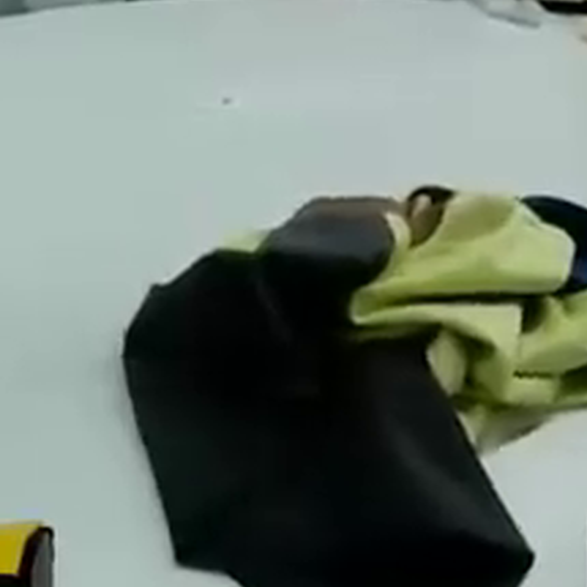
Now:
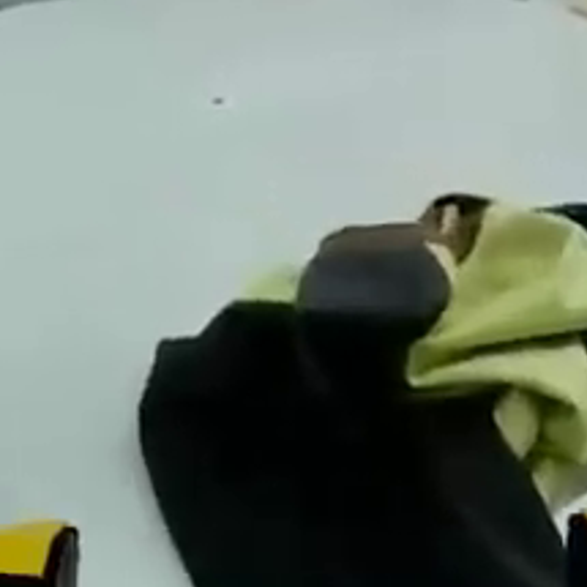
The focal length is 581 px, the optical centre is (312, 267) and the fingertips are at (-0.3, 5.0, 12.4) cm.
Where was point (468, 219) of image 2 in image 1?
[437, 205]
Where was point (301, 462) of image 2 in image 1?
[256, 387]
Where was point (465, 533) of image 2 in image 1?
[394, 453]
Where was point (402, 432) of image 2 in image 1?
[345, 364]
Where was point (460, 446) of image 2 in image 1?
[395, 379]
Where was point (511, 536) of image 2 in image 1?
[432, 456]
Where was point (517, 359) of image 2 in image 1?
[451, 307]
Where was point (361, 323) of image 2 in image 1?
[311, 265]
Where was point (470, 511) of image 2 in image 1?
[400, 435]
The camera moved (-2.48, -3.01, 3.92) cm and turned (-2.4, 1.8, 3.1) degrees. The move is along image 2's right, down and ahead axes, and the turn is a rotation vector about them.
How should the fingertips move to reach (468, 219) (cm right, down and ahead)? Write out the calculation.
Match in image 1: (437, 205)
Lens distortion: small
Without the rotation = (437, 205) rotated by (2.4, -1.8, -3.1) degrees = (414, 175)
Parallax in x = 414 - 468 = -54 px
Pixels from centre = 414 - 312 = 102 px
Depth = (focal length * move right - pixels from centre * move ahead) / parallax = (581 * (-2.48) - 102 * 3.92) / (-54) = (-1440.88 - 399.84) / (-54) = -1840.72 / (-54) = 34.1 cm
Right of the camera ~ 9.4 cm
Down from the camera ~ -2.9 cm
From the fingertips = (right, down, depth) - fingertips = (9.4, -2.9, 34.1) - (-0.3, 5.0, 12.4) = (9.7, -7.9, 21.7) cm
Between the fingers? no
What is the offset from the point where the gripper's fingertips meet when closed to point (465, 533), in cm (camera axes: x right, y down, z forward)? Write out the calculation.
Match in image 1: (394, 453)
Lens distortion: too large to triangulate
Depth by eye ~ 17.0 cm
Right of the camera ~ 5.0 cm
Down from the camera ~ 8.7 cm
From the fingertips = (right, down, depth) - fingertips = (5.0, 8.7, 17.0) - (-0.3, 5.0, 12.4) = (5.3, 3.7, 4.6) cm
Between the fingers? no
